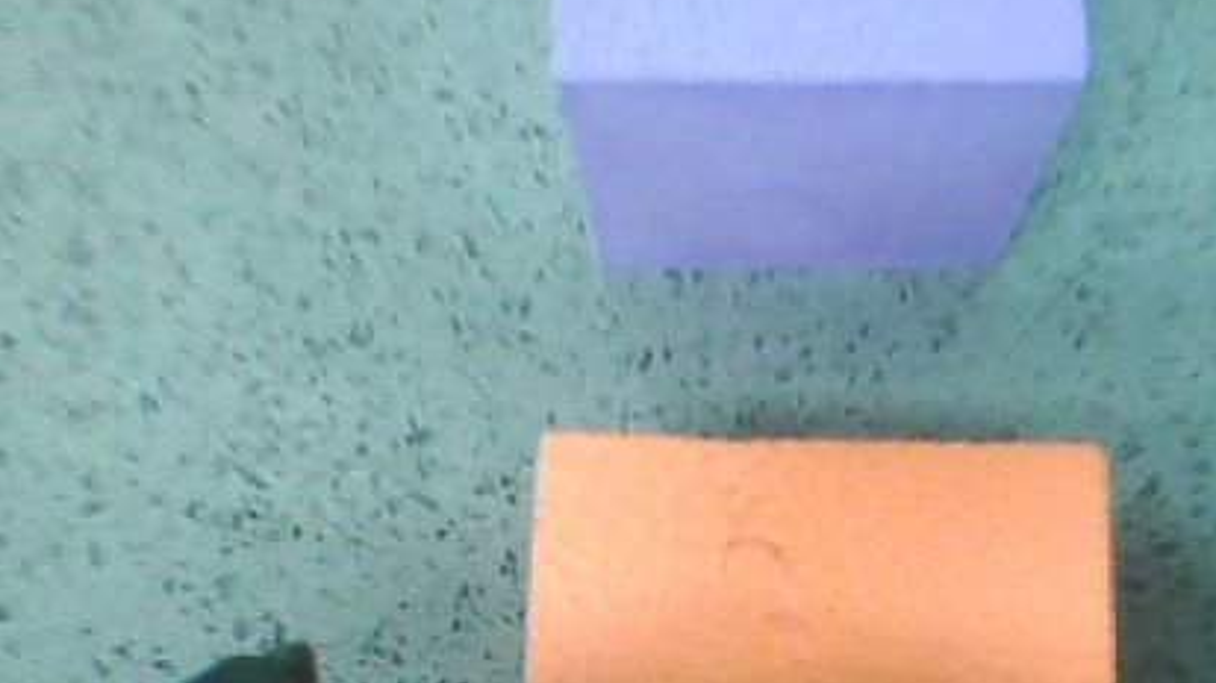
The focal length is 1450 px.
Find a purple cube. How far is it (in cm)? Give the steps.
Location: (819, 7)
Endpoints: (555, 16), (1082, 16)
Apparent size = 1082 − 555 = 527 px
Physical size ≈ 5.8 cm
Distance = focal length × physical size ÷ apparent size = 1450 × 5.8 ÷ 527 = 16.0 cm
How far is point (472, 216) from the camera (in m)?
0.218
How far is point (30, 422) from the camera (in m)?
0.208
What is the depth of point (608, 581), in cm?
14.1
